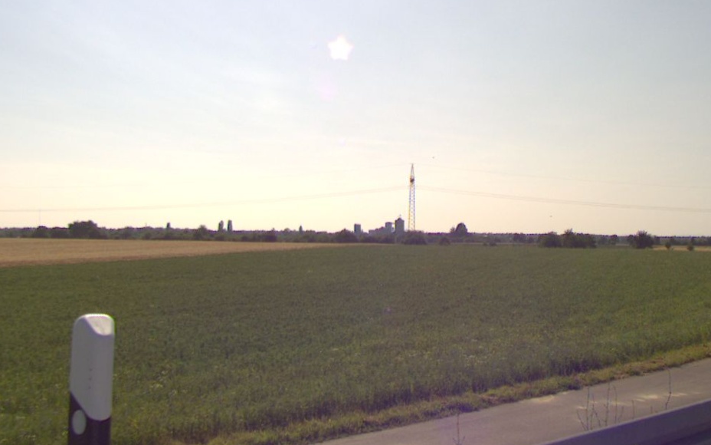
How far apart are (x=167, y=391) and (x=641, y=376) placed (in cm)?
1233

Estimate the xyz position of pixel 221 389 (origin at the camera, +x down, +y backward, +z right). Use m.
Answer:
(3.25, -15.33, -2.71)

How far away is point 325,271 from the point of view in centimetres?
6672

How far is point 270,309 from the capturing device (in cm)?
3451

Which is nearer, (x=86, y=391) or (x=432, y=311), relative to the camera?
(x=86, y=391)

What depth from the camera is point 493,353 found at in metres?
21.6

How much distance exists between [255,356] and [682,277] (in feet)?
165

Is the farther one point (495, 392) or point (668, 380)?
point (668, 380)

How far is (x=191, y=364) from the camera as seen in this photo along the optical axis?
725 inches

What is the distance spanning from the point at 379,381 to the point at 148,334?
934cm

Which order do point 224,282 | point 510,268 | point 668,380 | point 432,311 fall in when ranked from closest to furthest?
point 668,380 < point 432,311 < point 224,282 < point 510,268

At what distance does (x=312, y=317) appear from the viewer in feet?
96.1

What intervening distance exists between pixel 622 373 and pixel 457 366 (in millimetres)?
4996

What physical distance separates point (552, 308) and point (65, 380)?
23.6 metres

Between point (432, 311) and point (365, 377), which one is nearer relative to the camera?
point (365, 377)

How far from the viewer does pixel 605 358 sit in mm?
21735

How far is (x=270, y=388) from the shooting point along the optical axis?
15.7 m

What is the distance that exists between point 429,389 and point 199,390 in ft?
16.5

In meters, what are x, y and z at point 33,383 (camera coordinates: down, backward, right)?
(3.26, -16.03, -6.76)

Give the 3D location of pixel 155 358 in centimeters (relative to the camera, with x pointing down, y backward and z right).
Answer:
(329, -1903, -498)

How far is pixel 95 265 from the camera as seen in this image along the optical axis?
7234 cm

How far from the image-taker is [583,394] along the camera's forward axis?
56.9ft

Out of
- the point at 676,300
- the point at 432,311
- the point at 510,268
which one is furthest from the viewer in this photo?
the point at 510,268
